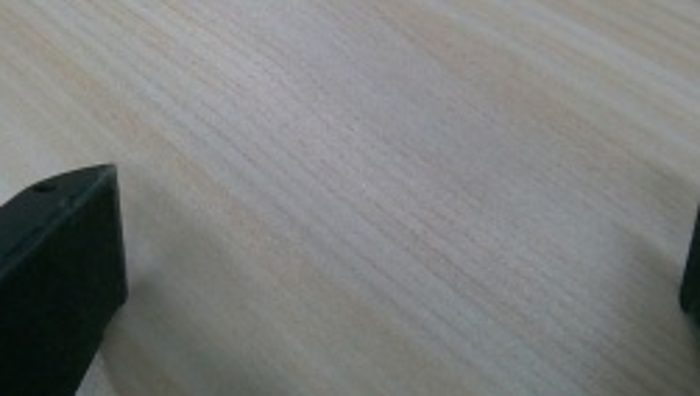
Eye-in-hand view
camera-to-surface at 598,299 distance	4 inches
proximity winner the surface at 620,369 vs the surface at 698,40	the surface at 620,369
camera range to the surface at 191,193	4 inches
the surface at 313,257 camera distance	4 inches
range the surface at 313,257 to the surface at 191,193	1 inch
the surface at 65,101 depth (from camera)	5 inches
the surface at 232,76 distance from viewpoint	5 inches
